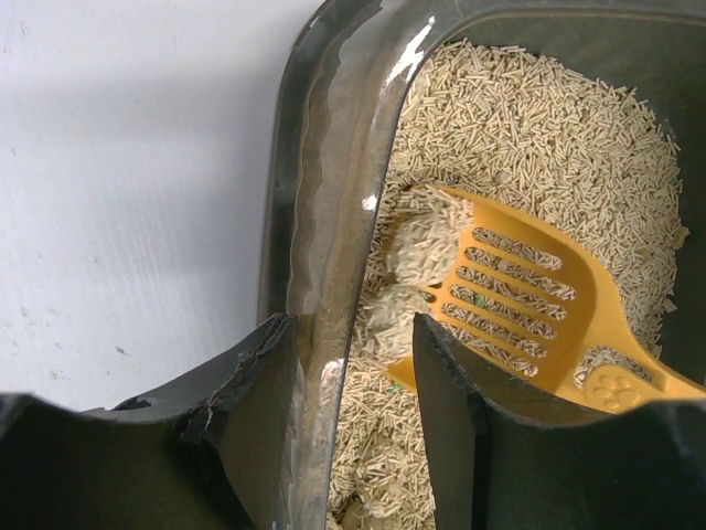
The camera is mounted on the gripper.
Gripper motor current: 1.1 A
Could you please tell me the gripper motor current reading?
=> It is 1.1 A.
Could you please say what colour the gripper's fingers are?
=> They are black.
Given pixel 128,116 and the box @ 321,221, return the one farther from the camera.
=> pixel 128,116
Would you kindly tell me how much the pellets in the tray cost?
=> Sorry, the photo can't show that.
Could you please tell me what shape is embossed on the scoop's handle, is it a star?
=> No, it's a paw print.
